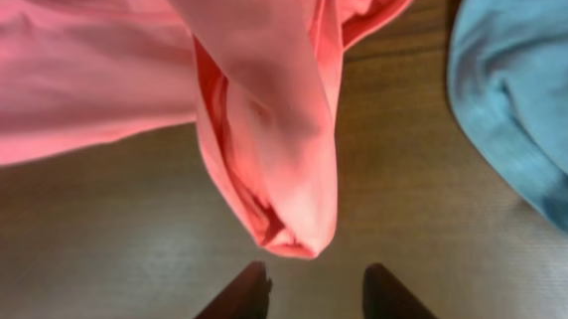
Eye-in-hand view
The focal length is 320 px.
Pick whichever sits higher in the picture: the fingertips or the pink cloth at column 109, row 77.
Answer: the pink cloth at column 109, row 77
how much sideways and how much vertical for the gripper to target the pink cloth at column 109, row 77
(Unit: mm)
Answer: left: 147, up: 30
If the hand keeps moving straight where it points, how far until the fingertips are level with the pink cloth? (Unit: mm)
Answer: 159
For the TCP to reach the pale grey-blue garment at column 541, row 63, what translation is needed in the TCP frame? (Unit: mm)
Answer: right: 103, up: 51, forward: 80
